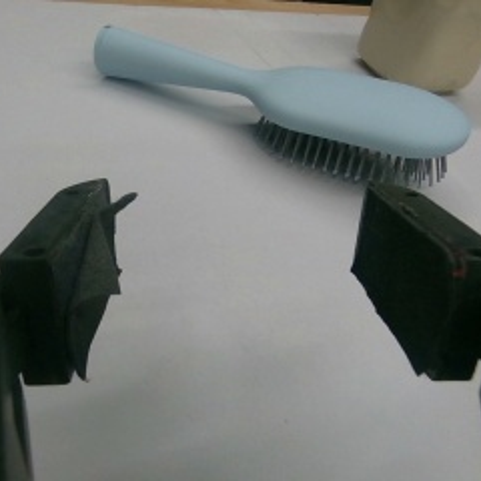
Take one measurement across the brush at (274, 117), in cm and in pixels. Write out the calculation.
Actual span ≈ 4.8 cm
Opposite edges: (267, 148), (286, 68)
Apparent span = √((286 - 267)² + (148 - 68)²) = 82 px
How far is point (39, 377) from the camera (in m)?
0.082
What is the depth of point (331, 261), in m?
0.203
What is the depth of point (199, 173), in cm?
23.4
